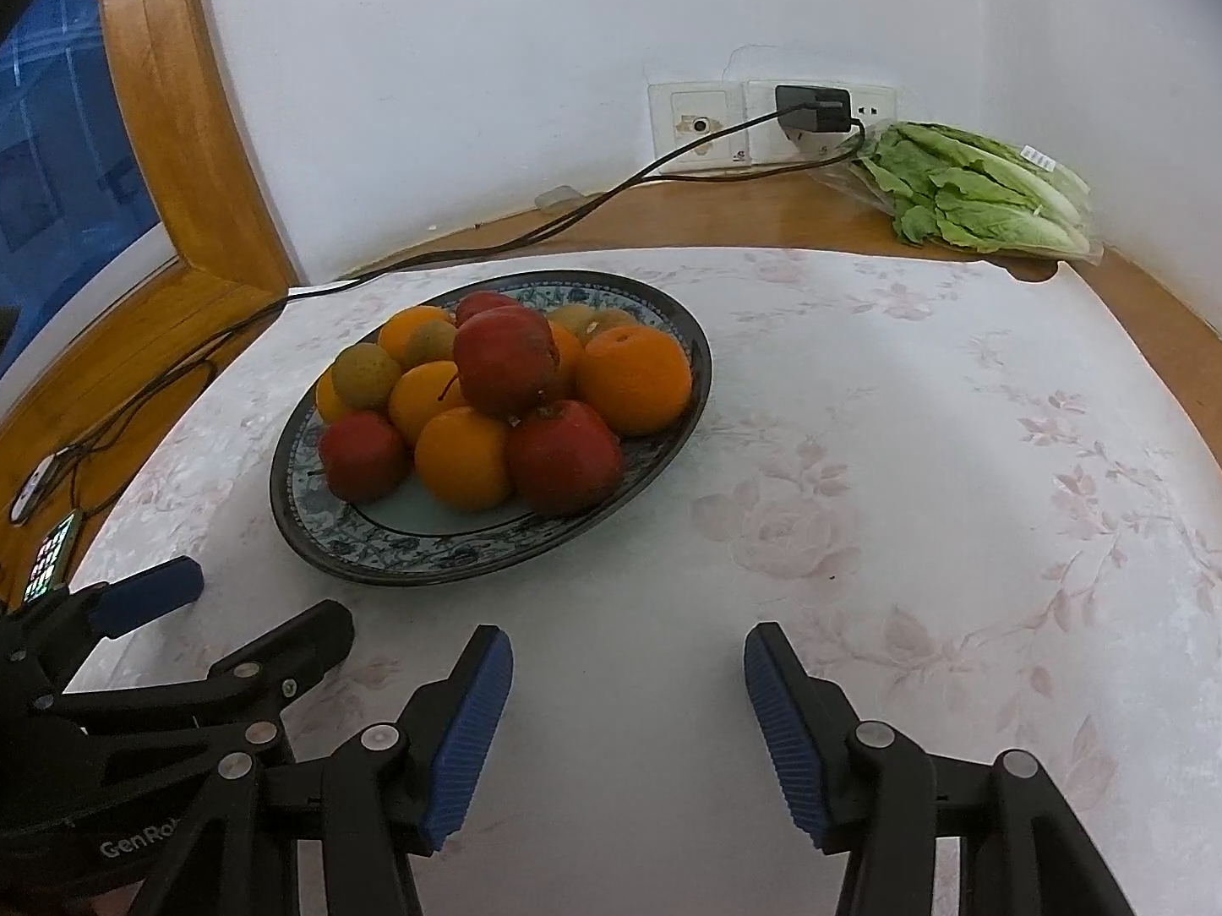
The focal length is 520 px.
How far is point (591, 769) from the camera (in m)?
0.111
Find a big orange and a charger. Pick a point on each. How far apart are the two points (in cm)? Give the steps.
Big orange: pixel (635, 378), depth ~ 14.7 cm
Charger: pixel (814, 108), depth ~ 30.6 cm
Offset across the image ~ 30.9 cm
Depth offset = 30.6 - 14.7 = 15.9 cm
Straight-line distance = sqrt(offset across the image**2 + depth offset**2) = sqrt(30.9**2 + 15.9**2) = 34.8 cm
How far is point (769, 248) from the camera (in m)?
0.276
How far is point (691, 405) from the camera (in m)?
0.160
